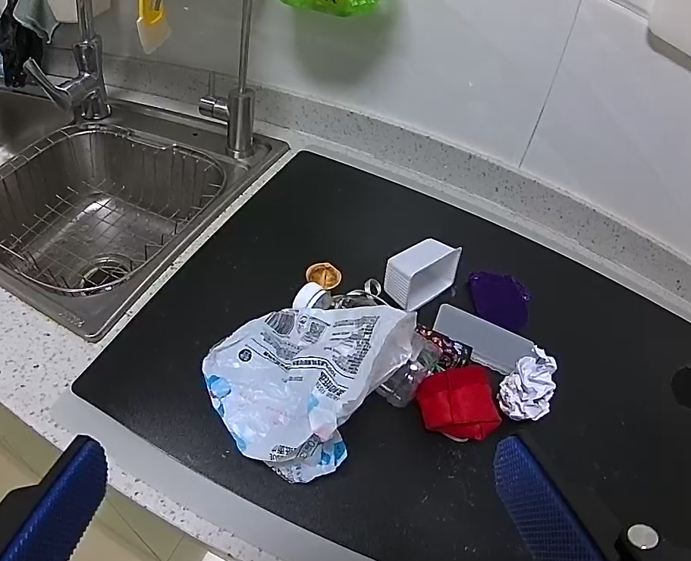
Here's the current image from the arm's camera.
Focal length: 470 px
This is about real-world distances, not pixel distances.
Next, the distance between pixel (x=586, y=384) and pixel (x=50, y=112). 93.1 cm
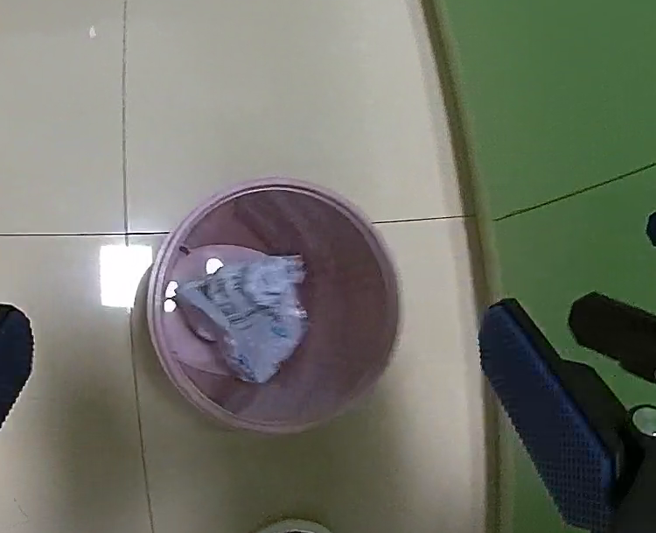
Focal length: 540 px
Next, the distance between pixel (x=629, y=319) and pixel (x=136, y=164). 56.3 cm
